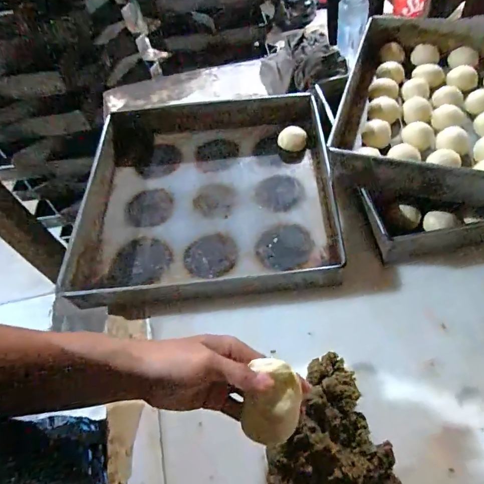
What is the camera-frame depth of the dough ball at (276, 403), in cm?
34.7
